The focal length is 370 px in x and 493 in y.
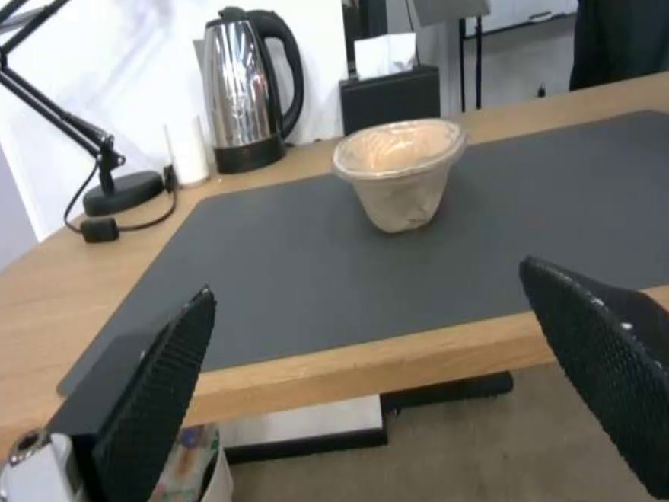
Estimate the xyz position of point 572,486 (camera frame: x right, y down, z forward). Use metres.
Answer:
(0.734, 0.543, 1.131)

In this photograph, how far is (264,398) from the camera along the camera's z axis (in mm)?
260

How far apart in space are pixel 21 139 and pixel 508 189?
1105 millimetres

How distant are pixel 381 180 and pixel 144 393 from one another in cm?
28.2

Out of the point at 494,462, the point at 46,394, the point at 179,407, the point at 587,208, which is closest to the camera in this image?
the point at 179,407

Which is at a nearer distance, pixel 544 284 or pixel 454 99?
pixel 544 284

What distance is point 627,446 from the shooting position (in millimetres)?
82

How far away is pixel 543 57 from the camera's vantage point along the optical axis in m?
2.721

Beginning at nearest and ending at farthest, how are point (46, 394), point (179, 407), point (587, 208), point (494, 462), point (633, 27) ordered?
point (179, 407) < point (46, 394) < point (587, 208) < point (633, 27) < point (494, 462)

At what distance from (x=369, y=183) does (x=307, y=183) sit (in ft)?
0.926

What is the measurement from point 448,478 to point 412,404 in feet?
0.908

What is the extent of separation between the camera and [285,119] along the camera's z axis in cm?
80.9

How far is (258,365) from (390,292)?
0.119 meters

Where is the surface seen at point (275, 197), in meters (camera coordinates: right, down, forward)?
(-0.094, -0.064, 0.587)

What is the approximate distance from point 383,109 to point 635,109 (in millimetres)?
441

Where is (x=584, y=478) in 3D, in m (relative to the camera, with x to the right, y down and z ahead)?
(0.779, 0.531, 1.142)

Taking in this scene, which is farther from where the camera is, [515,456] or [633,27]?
[515,456]

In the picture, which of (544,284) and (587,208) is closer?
(544,284)

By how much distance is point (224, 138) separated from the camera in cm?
74.2

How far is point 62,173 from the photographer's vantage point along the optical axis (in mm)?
935

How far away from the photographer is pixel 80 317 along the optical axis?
391mm

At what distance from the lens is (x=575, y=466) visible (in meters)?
1.177

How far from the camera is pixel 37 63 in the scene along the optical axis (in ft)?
2.782
